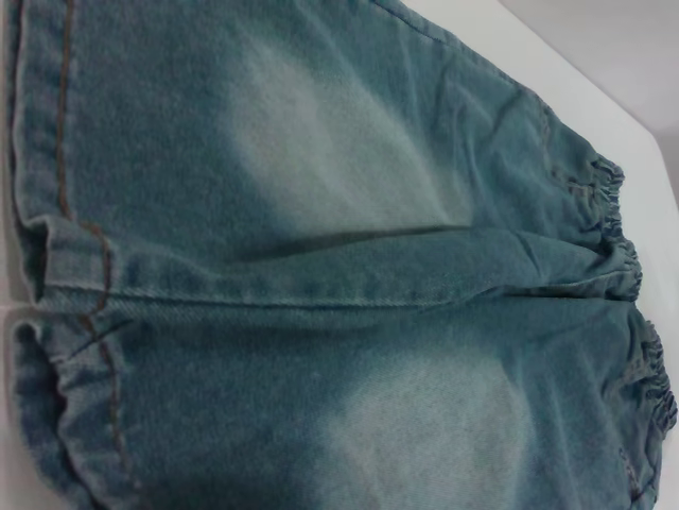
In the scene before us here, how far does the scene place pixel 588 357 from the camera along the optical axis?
0.425 metres

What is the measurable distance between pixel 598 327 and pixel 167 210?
0.322 meters

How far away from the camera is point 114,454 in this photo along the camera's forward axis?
181mm

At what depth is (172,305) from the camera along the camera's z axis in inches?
7.20

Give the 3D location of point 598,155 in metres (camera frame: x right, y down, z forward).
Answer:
(0.220, -0.084, 0.539)

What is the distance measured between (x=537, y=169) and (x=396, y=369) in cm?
24.6

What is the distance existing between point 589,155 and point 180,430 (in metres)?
0.440

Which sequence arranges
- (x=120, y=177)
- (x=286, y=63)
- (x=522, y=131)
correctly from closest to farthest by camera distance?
(x=120, y=177) < (x=286, y=63) < (x=522, y=131)

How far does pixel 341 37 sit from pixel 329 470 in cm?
20.4

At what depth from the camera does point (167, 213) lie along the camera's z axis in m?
0.218

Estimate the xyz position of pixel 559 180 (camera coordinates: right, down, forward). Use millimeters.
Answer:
(173, -59, 497)

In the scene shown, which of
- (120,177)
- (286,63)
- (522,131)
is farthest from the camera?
(522,131)

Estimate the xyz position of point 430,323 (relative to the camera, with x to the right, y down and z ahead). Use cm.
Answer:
(4.6, 3.1, 30.4)

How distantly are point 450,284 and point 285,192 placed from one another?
0.254 feet

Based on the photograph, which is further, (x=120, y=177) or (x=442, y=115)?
(x=442, y=115)

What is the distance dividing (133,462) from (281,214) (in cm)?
11.0

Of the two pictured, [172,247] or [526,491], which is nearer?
[172,247]

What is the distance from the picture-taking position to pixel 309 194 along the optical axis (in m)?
0.272

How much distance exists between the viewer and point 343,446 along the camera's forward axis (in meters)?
0.248

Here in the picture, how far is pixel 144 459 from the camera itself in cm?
18.7

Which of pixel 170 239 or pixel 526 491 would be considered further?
pixel 526 491

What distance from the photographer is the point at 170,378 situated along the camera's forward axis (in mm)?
195

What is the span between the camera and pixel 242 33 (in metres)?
0.270
